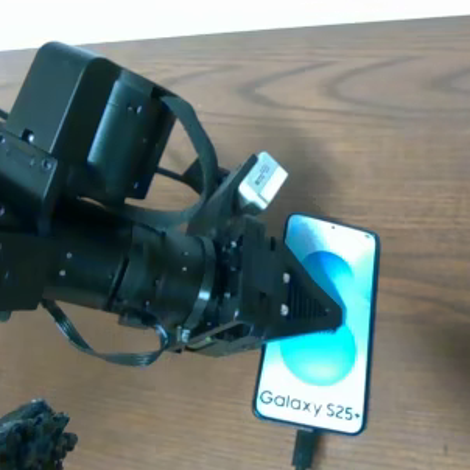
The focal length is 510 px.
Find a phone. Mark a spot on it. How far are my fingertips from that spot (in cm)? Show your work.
Where the fingertips would meet: at (299, 451), depth ~ 9.5 cm
Phone: at (313, 377), depth ~ 34.3 cm
Forward = object depth - fingertip depth = 34.3 - 9.5 = 24.8 cm
Right of the fingertips ~ 0.9 cm
Down from the fingertips ~ 4.1 cm
Distance = sqrt(forward**2 + right**2 + down**2) = sqrt(24.8**2 + 0.9**2 + 4.1**2) = 25.2 cm
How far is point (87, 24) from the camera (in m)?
0.600
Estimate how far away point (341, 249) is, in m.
0.381
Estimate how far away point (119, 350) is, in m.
0.402
